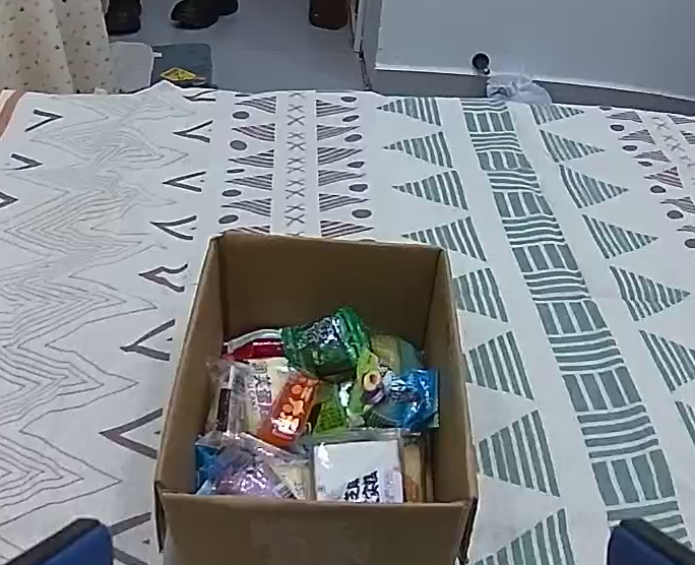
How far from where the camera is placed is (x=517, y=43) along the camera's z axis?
1.815 m

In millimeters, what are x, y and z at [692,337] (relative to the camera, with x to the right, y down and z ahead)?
(294, 43, 597)

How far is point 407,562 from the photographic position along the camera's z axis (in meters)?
0.373

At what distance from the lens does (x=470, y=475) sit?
0.358m

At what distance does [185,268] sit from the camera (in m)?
0.625

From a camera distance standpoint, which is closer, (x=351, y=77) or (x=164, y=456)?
(x=164, y=456)

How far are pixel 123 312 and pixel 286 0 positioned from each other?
1995mm

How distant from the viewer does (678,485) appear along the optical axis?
47.2 cm

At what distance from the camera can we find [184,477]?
0.392m

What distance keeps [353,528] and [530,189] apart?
495 millimetres

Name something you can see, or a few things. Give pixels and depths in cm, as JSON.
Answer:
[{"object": "snack packets", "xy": [324, 415], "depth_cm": 46.2}, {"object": "cardboard box", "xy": [317, 539], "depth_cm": 35.6}]

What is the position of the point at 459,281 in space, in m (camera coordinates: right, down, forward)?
(0.094, -0.001, 0.634)

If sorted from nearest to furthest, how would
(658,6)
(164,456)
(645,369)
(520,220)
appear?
(164,456) → (645,369) → (520,220) → (658,6)

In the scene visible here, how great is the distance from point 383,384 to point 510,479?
0.113 m

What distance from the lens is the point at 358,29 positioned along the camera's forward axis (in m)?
2.010

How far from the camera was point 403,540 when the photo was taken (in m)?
0.358

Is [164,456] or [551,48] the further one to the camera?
[551,48]

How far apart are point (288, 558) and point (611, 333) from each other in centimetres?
34.8
